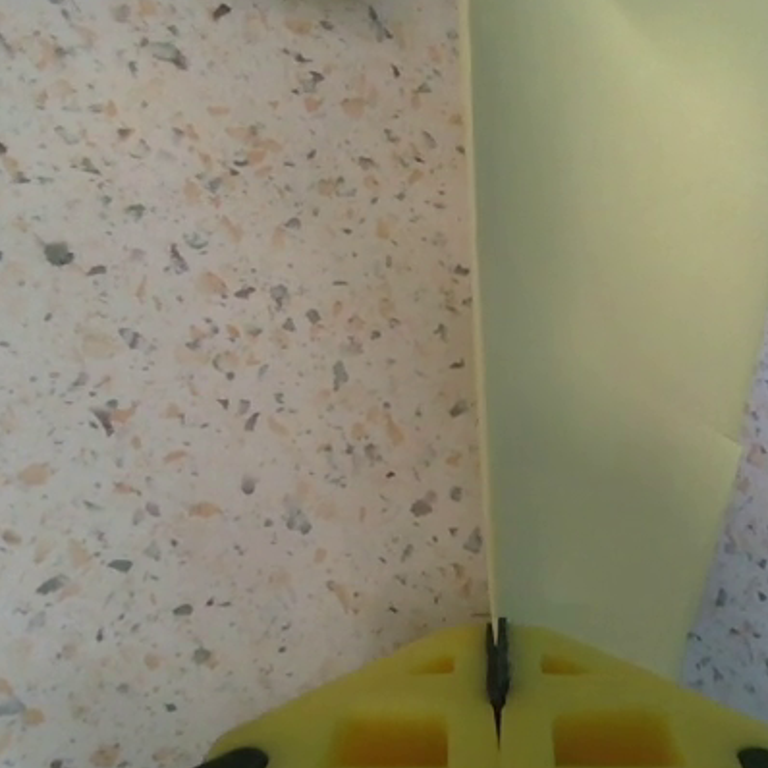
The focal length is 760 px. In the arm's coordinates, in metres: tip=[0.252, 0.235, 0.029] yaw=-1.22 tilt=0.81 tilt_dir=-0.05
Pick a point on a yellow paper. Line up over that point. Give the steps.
Yellow paper: pixel (647, 53)
Spot straight below the gripper: (446, 657)
Error right in the image ≈ 0.041 m
Error up in the image ≈ 0.116 m
Image right, in the arm's axes = (cos(yaw), sin(yaw)) = (cos(-1.22), sin(-1.22)) = (0.344, -0.939)
Image up, in the arm's axes = (-sin(yaw), cos(yaw)) = (0.939, 0.344)
Move = error right × image right + error up × image up = 0.041 × (0.344, -0.939) + 0.116 × (0.939, 0.344) = (0.123, 0.001) m
New position = tip + move = (0.252, 0.235) + (0.123, 0.001) = (0.375, 0.236) m
Length of the move = √(0.123² + 0.001²) = 0.123 m
Lined up to begin with (within 0.02 m)? 0.123 ≥ 0.02, so no
